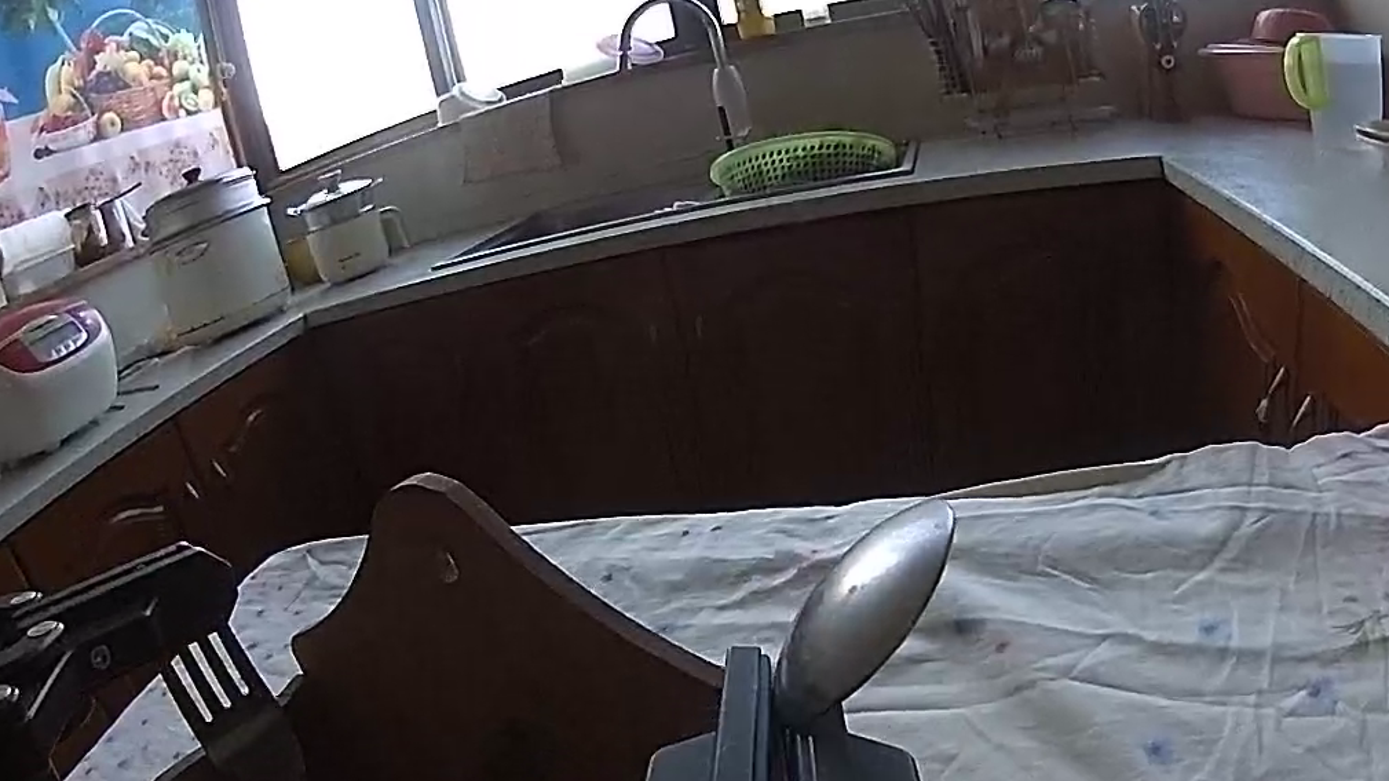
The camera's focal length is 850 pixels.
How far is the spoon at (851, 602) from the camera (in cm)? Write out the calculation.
Actual size ~ 1.3 cm
Edge pixels: (823, 580), (904, 643)
Size in the image = sqrt((904 - 823)**2 + (643 - 580)**2) = 103 px
Depth = focal length * actual size / size in the image = 850 * 1.3 / 103 = 10.7 cm
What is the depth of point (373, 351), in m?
1.350
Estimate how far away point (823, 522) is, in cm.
42.6
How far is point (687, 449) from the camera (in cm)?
136.5
